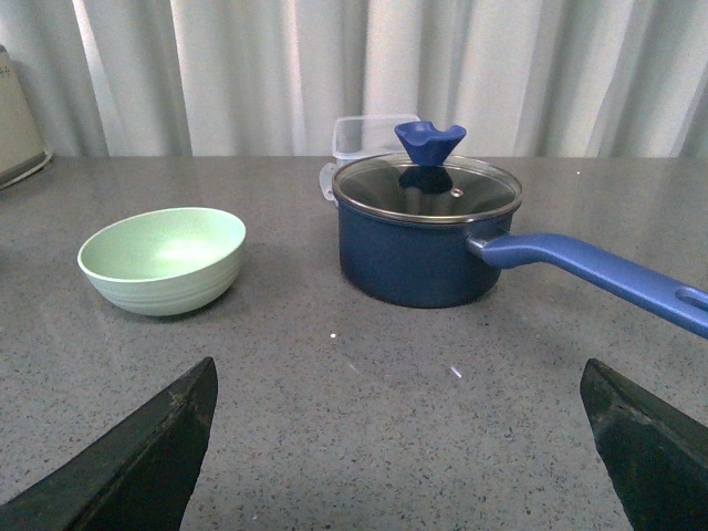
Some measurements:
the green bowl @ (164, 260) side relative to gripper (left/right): left
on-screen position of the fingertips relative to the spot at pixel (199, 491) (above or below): above
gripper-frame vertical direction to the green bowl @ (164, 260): down
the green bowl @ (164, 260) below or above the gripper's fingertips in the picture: above
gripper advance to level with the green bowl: 0.303 metres
